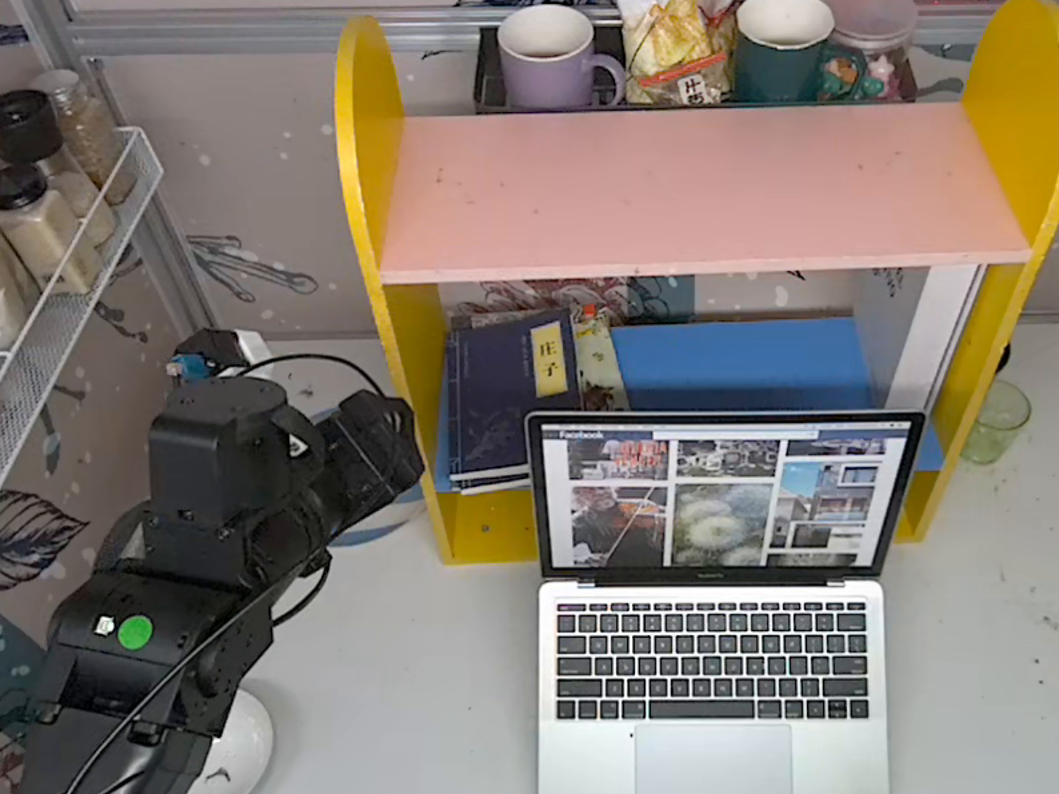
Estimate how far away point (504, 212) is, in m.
0.762
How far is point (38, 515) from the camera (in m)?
0.939
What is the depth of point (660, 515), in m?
0.798
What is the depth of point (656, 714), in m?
0.842
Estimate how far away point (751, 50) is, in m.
0.814
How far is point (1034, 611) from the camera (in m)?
0.984
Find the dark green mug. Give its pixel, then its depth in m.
(784, 31), 0.859 m
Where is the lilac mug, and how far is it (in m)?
(548, 60), 0.824 m
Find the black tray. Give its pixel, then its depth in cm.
(630, 104), 88.6 cm
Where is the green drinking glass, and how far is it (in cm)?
(984, 443), 108.2 cm
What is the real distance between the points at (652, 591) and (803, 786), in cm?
21.3
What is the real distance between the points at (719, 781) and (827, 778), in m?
0.094
